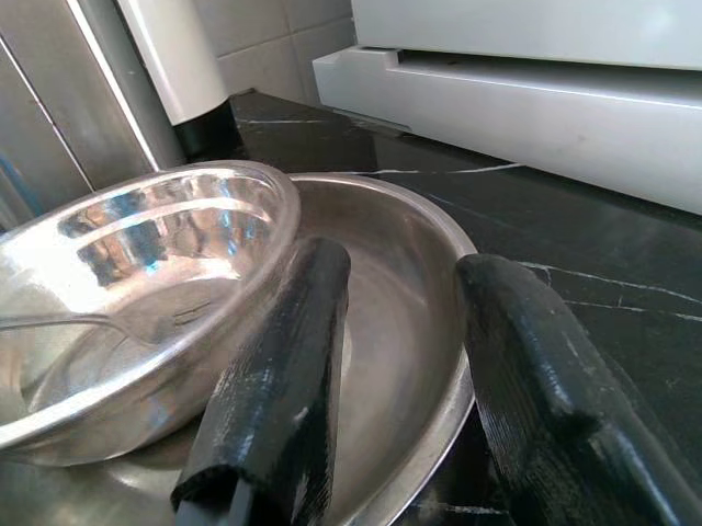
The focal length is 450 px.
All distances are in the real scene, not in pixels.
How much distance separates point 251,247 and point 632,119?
208 millimetres

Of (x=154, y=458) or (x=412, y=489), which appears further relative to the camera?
(x=154, y=458)

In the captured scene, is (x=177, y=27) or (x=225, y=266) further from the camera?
(x=177, y=27)

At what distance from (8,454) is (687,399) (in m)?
0.185

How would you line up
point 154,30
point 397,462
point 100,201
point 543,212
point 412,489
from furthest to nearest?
point 154,30 → point 543,212 → point 100,201 → point 397,462 → point 412,489

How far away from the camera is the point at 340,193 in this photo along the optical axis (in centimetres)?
19.5

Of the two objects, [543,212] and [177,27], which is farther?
[177,27]

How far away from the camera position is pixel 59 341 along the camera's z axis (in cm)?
17.5

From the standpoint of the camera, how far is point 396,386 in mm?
137

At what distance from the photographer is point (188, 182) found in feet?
0.619

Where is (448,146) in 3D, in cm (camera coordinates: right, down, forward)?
(6.7, -7.5, 30.0)

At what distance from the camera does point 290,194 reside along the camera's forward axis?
0.160 m

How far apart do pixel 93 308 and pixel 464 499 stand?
16.2cm

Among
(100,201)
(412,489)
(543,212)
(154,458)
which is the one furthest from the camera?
(543,212)

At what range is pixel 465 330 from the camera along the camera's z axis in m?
0.093

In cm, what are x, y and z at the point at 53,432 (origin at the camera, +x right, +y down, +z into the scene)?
(-7.0, 4.2, 10.1)

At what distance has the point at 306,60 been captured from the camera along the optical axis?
0.581 m

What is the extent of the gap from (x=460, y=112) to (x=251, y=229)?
0.691 feet

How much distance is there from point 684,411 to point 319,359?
124mm

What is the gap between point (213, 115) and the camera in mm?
351

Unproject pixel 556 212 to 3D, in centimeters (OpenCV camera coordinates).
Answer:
(10.5, -2.2, 22.0)

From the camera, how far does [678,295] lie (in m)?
0.163

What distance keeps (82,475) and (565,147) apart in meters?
0.283
